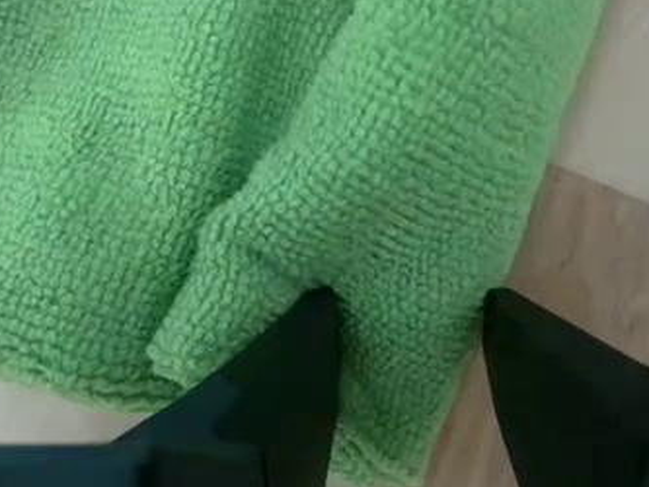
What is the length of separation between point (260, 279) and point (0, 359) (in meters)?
0.045

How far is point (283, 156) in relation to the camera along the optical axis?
0.102 meters

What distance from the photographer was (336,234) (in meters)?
0.099

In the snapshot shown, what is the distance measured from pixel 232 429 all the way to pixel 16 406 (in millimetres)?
70

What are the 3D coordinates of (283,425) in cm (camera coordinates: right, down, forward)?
(-0.4, 1.8, 6.5)

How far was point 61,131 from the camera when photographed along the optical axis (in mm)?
115

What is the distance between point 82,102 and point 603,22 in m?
0.092

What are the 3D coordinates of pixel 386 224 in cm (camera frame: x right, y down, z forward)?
(1.0, -0.3, 9.9)

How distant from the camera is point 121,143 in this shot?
0.113m

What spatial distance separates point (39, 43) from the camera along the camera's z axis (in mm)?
120

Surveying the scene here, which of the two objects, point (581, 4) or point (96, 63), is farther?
point (96, 63)

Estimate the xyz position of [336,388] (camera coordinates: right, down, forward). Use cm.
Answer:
(0.2, 2.2, 9.6)

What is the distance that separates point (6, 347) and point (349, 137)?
0.066 metres

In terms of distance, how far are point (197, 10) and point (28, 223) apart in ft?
0.157

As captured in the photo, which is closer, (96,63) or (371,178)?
(371,178)

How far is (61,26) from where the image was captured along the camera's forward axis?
0.120m

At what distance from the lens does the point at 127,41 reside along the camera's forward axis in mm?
116

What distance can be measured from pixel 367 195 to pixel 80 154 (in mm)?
53

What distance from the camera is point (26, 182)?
0.114 m

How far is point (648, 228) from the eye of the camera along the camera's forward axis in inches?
3.76
